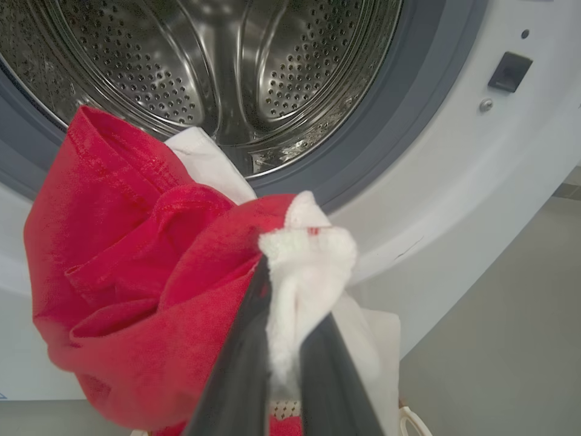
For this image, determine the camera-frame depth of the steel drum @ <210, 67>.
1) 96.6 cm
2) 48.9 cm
2)

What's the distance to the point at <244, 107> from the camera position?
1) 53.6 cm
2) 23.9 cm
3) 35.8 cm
1)

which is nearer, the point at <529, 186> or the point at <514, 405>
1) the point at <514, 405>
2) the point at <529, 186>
2)

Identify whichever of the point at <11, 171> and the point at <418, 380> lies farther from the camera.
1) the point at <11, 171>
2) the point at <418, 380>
2)

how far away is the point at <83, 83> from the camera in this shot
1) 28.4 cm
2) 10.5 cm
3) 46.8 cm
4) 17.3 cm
3)

